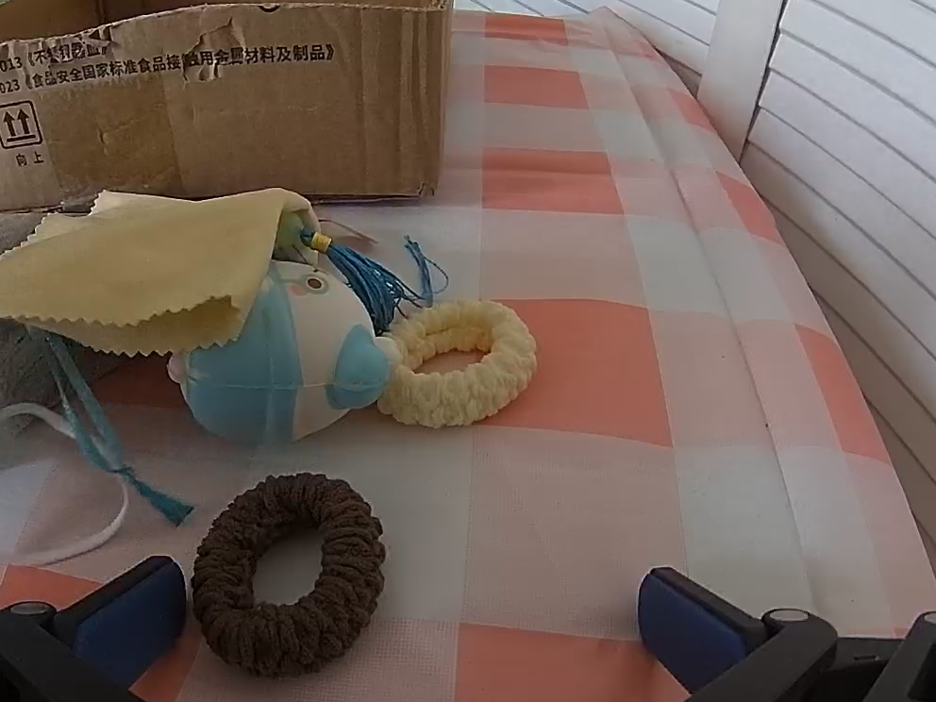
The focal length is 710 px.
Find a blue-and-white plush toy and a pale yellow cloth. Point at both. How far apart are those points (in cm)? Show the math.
Blue-and-white plush toy: pixel (309, 359), depth ≈ 15.2 cm
Pale yellow cloth: pixel (146, 273), depth ≈ 14.6 cm
Gap in the image plane ≈ 4.1 cm
Depth gap = 15.2 - 14.6 = 0.6 cm
Distance = √(gap in the image plane² + depth gap²) = √(4.1² + 0.6²) = 4.1 cm
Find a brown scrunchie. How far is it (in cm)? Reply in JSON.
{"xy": [273, 640], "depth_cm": 12.5}
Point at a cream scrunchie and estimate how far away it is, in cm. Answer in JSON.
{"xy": [461, 396], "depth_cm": 17.5}
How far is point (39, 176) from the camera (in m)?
0.240
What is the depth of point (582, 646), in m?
0.138
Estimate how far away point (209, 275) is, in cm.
14.2
